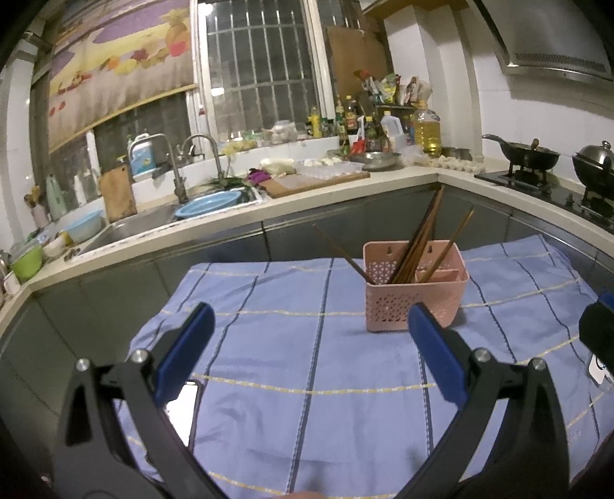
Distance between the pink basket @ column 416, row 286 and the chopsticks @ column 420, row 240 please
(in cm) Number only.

8.9

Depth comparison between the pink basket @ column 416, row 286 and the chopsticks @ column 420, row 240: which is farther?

chopsticks

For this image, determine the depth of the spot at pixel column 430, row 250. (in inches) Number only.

14.8

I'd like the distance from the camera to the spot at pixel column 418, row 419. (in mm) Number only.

217

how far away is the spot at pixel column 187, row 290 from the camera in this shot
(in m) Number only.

0.508

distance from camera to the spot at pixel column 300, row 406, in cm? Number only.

26.3

